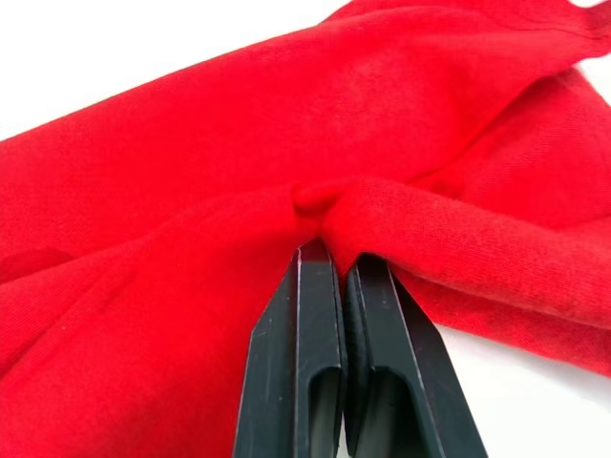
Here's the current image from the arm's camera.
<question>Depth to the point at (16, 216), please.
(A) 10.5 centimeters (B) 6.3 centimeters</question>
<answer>A</answer>
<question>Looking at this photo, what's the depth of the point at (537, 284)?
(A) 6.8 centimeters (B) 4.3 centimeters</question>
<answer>A</answer>
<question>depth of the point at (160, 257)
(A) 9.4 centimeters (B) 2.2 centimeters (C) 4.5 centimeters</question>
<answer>A</answer>
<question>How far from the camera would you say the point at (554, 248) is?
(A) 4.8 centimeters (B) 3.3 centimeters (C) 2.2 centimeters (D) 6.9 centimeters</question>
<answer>D</answer>
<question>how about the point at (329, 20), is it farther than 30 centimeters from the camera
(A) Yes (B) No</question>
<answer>B</answer>
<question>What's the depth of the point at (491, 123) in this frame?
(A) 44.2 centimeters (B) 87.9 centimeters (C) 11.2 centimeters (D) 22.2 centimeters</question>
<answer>C</answer>
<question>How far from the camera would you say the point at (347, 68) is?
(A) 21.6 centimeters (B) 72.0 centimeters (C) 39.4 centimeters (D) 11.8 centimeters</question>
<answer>D</answer>
